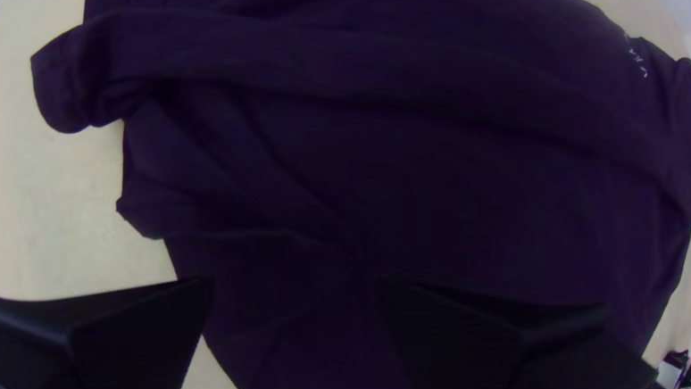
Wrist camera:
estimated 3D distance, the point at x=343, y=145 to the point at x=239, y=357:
12.5 cm
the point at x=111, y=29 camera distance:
9.1 cm
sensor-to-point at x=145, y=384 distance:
5.5 cm
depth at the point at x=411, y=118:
14.5 cm
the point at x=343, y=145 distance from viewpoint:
14.4 cm
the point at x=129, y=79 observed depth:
10.6 cm
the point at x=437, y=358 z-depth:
6.8 cm
